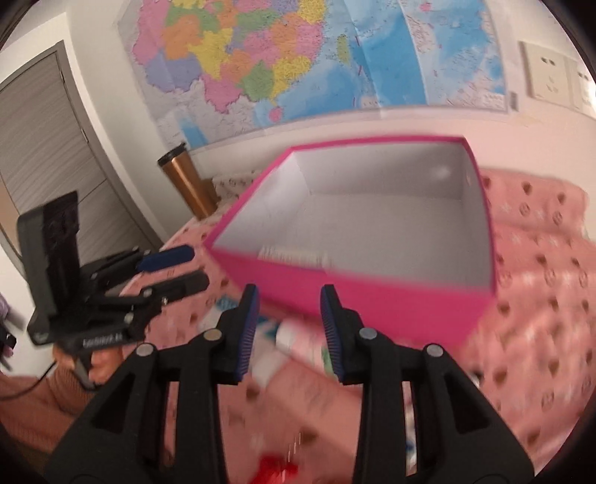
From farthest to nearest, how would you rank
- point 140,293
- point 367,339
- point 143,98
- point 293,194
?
point 143,98 > point 293,194 > point 140,293 > point 367,339

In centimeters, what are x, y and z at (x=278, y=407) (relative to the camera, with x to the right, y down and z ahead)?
(-1.0, 17.4, 18.0)

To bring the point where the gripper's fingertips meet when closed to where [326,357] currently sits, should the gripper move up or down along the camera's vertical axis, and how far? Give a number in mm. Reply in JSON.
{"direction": "down", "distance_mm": 78}

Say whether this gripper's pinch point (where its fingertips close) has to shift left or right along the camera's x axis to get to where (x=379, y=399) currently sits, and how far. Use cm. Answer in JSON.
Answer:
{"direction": "right", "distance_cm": 2.4}

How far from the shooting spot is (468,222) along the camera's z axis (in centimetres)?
22.6

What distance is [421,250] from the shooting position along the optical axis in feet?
0.831

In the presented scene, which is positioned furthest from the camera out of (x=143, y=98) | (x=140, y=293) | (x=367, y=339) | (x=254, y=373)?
(x=143, y=98)

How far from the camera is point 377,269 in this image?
26.3 centimetres

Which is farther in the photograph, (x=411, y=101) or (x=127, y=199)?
(x=127, y=199)

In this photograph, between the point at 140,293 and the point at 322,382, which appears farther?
the point at 322,382

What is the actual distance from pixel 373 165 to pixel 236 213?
8.71 inches

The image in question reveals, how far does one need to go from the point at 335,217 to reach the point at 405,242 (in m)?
0.126

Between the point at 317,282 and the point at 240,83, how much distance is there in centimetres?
41.3

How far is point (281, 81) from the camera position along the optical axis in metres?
0.340

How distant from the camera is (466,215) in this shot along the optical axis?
0.242 meters

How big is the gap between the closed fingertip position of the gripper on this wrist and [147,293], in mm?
100

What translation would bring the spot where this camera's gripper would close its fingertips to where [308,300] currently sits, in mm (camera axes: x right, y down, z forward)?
(17, 29, 85)

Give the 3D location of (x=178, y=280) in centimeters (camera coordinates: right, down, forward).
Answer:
(-8.0, 3.4, 15.1)

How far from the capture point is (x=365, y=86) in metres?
0.278

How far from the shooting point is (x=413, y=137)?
0.872 ft

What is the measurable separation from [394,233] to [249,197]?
210 millimetres

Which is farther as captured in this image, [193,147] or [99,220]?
[99,220]

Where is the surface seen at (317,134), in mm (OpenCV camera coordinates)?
(53, -178, 387)

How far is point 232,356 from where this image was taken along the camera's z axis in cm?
7.0

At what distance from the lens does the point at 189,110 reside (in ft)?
1.661

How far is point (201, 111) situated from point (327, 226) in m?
0.430

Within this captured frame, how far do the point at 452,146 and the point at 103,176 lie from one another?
1592 millimetres
